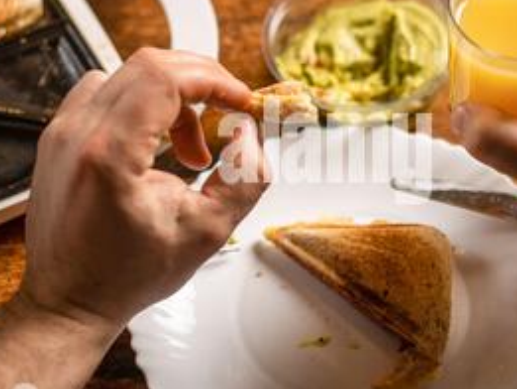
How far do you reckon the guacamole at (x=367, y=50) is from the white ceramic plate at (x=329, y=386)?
26.3 cm
